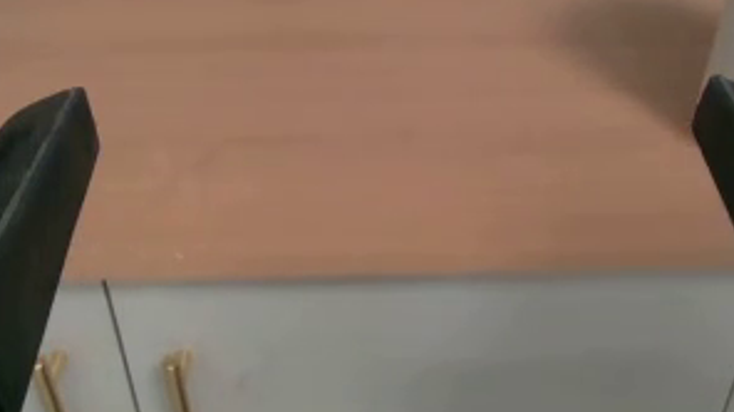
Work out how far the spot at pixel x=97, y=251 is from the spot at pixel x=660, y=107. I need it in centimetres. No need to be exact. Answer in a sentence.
In the real scene, the spot at pixel x=97, y=251 and the spot at pixel x=660, y=107 are separated by 38 cm, point to point.
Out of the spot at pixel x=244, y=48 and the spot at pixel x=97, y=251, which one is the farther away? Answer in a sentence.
Out of the spot at pixel x=244, y=48 and the spot at pixel x=97, y=251, the one further from the camera is the spot at pixel x=244, y=48.
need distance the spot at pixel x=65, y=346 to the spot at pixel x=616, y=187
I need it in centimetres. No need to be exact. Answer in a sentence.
A straight line from the spot at pixel x=65, y=346 to the spot at pixel x=616, y=187 would be 35 cm long.
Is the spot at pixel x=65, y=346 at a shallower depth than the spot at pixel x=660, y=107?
yes
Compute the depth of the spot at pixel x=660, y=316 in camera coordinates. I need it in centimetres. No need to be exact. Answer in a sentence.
The camera sees the spot at pixel x=660, y=316 at a depth of 51 cm.
